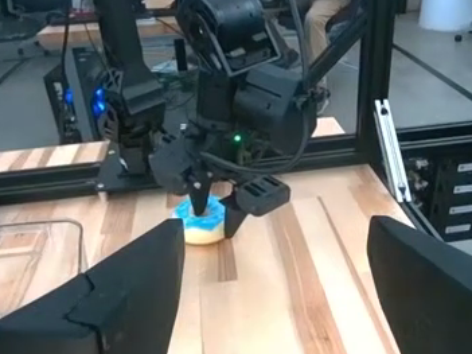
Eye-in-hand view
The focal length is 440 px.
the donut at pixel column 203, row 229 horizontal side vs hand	left
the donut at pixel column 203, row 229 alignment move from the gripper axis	left 6.0 cm; down 21.6 cm
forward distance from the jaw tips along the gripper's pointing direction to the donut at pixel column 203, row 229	38.7 cm
